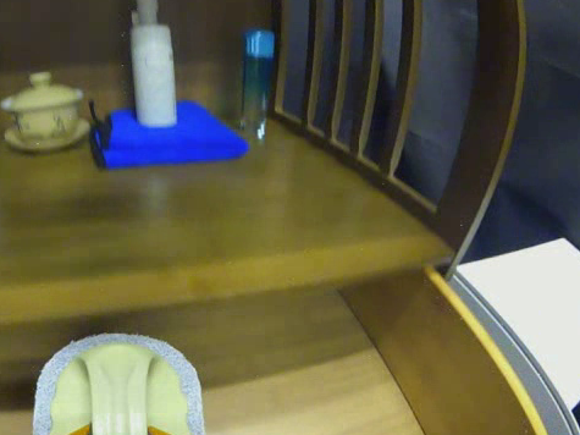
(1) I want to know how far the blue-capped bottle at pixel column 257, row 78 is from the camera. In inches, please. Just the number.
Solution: 16.8
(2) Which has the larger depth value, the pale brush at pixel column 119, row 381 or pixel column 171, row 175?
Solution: pixel column 171, row 175
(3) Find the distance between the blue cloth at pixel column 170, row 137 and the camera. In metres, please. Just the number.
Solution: 0.360
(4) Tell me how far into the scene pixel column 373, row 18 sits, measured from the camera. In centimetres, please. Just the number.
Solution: 32.7
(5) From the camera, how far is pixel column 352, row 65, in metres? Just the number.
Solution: 0.388
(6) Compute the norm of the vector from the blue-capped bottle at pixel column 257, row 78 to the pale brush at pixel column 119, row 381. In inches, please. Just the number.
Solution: 15.3
